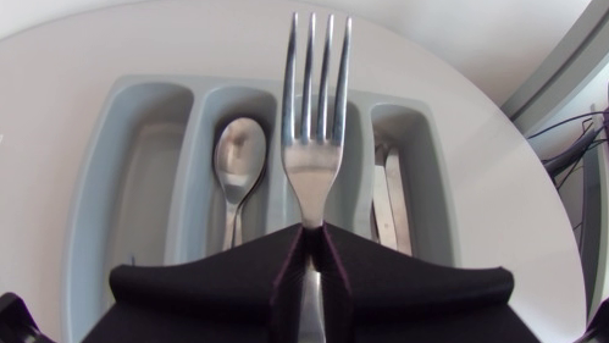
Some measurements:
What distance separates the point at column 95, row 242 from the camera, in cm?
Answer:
Roughly 16.5 centimeters
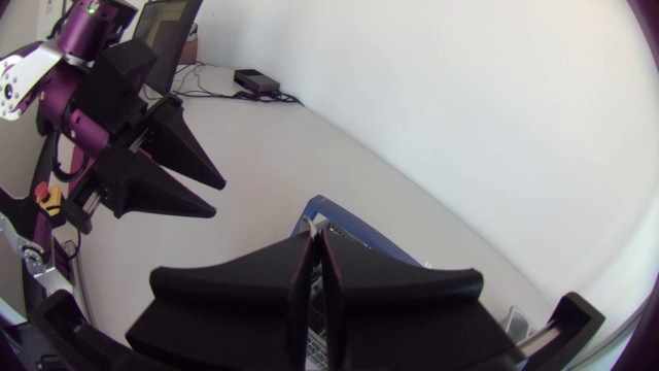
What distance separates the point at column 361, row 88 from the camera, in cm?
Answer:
Roughly 77.2 centimeters
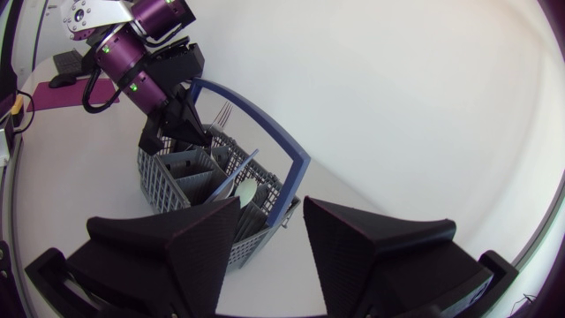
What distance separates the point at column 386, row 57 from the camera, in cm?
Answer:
Roughly 58.2 centimeters
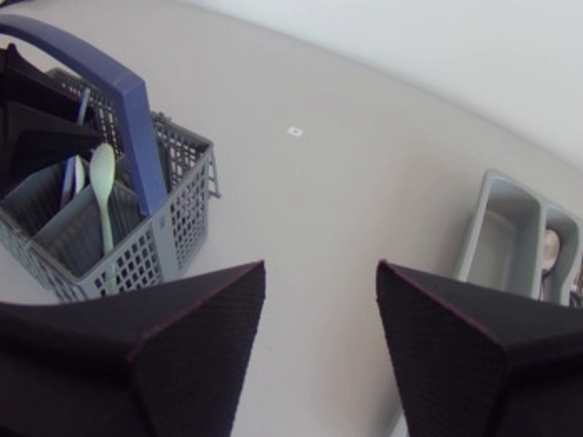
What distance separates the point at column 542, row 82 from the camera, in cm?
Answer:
Roughly 53.0 centimeters
